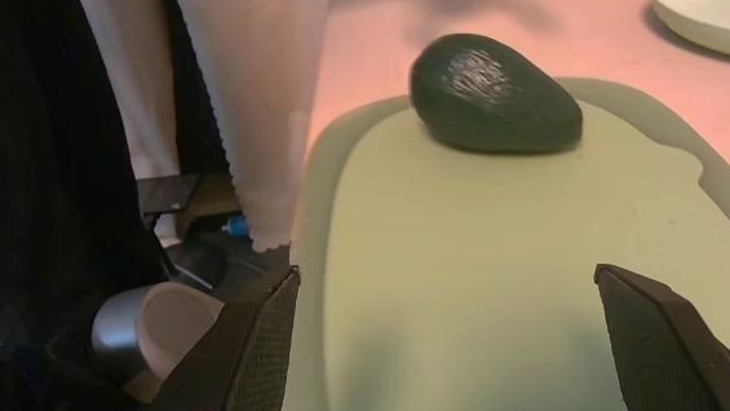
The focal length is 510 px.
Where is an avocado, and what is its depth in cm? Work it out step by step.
Position in the image: (481, 97)
Opposite edges: (410, 93), (567, 93)
Size in the image = 567 − 410 = 157 px
Physical size ≈ 7.8 cm
Depth = focal length × physical size / size in the image = 510 × 7.8 / 157 = 25.3 cm
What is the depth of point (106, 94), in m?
0.52
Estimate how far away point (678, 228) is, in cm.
21.2
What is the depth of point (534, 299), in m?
0.19
